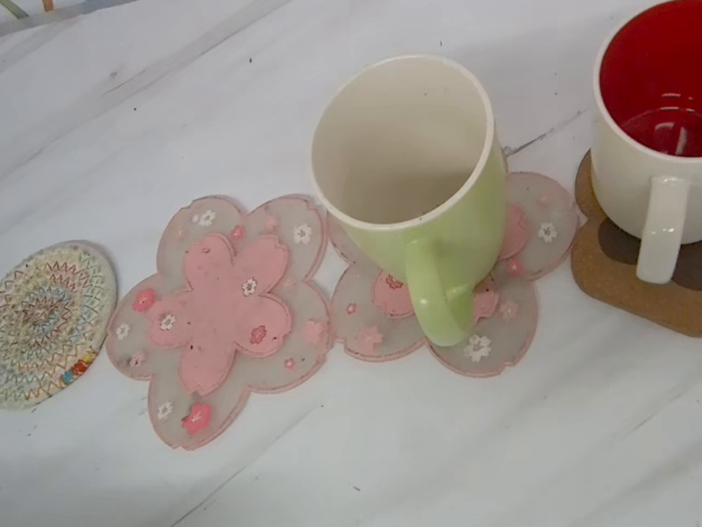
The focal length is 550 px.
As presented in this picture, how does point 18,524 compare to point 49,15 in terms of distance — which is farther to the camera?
point 49,15

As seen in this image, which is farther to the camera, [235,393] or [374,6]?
[374,6]

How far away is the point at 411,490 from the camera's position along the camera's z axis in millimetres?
276

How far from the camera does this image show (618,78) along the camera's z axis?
0.794 ft

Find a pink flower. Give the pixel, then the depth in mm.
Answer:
(218, 307), 363 mm

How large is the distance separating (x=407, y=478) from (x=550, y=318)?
10.8 centimetres

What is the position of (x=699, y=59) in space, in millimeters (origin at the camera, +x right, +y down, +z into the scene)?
(172, -95, 240)

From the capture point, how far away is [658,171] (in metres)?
0.206

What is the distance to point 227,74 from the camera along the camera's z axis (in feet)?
1.464

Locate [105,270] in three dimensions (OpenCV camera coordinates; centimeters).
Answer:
(-15.7, 0.5, 40.5)

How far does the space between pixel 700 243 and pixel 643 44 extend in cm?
9.9

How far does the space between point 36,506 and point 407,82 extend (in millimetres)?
313

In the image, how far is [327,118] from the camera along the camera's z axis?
25.6 cm

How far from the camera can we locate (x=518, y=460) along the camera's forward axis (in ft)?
0.851

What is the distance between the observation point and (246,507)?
30.8 centimetres

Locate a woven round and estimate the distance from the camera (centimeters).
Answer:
[46, 323], 40.6 centimeters

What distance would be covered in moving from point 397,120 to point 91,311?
24.5 centimetres

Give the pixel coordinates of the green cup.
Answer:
(417, 189)

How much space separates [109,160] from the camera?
45.4cm

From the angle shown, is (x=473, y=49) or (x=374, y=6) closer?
(x=473, y=49)
